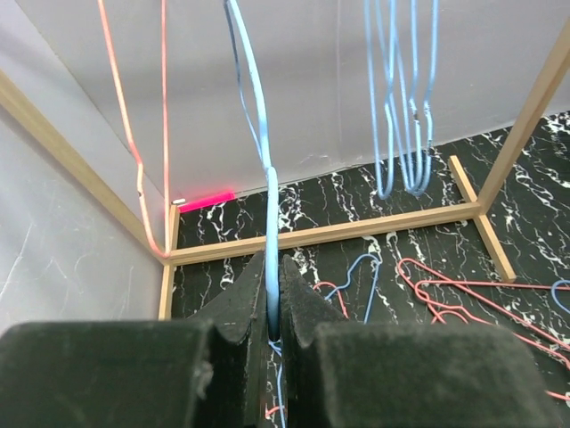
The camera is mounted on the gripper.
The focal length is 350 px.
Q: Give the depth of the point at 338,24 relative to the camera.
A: 53.6 cm
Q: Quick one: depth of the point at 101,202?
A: 52.1 cm
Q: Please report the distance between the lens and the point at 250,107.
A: 62.8 cm
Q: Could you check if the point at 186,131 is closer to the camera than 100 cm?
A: yes
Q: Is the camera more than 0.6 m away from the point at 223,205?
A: yes
